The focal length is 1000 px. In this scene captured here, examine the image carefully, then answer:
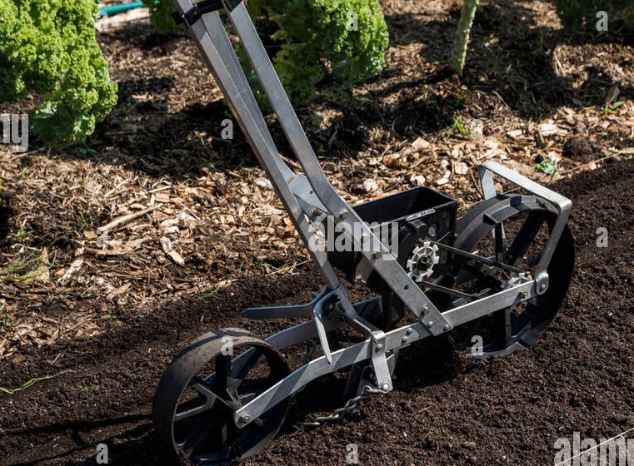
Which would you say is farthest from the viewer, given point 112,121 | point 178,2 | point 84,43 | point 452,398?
point 112,121

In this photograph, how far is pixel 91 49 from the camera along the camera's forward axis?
5.11m

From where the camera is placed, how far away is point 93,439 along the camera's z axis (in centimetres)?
404

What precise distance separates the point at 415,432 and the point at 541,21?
158 inches

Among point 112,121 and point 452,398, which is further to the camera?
point 112,121

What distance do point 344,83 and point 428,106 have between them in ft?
1.77

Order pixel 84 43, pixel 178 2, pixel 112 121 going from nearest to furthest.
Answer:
pixel 178 2
pixel 84 43
pixel 112 121

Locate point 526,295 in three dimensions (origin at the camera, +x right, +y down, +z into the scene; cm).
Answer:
(90, 27, 425)

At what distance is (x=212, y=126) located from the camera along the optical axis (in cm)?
599

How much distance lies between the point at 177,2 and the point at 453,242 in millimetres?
1587

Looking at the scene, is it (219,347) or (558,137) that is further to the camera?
(558,137)

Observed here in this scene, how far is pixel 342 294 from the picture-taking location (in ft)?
12.6

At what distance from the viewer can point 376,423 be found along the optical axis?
13.4ft

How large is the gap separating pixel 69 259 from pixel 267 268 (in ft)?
3.30

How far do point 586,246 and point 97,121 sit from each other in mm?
2824

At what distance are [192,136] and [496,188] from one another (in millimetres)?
1811

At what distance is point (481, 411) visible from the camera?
4113 millimetres

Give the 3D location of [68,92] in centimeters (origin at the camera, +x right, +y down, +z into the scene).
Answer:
(-120, -68, 494)

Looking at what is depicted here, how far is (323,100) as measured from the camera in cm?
621

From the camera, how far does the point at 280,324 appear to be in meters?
4.59

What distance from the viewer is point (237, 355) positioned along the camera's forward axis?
12.7 ft

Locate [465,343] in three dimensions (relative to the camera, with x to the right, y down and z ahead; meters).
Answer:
(0.65, 0.48, 4.33)

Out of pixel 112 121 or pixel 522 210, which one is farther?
pixel 112 121
